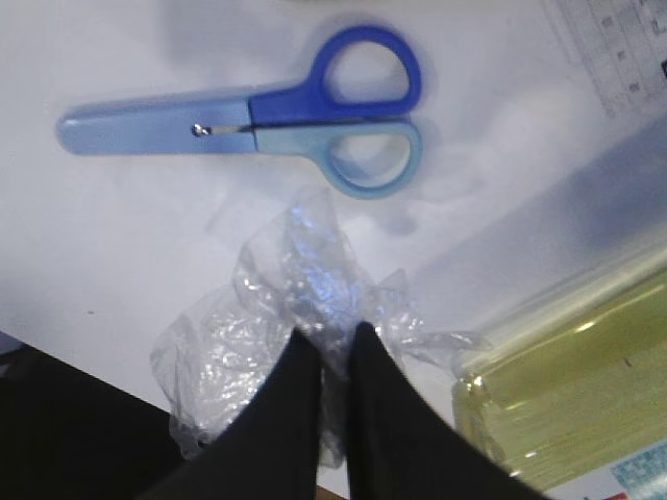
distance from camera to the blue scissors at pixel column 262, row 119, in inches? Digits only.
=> 6.6
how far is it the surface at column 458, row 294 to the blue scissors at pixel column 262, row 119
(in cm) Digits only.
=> 9.9
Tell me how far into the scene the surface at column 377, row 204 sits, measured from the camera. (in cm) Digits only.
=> 18.5
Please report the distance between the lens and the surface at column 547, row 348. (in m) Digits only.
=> 0.200
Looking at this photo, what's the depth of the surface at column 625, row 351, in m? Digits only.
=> 0.195
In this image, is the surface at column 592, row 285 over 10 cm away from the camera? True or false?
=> true
